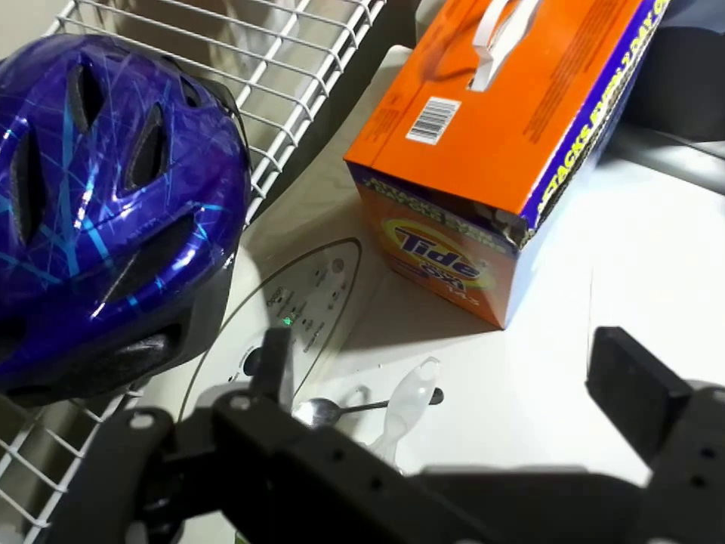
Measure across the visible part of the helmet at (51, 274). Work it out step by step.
Real size ≈ 22.6 cm
Edges: (21, 404), (108, 36)
Apparent size = √((108 − 21)² + (404 − 36)²) = 378 px
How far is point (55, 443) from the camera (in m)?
0.438
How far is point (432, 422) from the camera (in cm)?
62.4
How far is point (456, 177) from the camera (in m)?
0.384
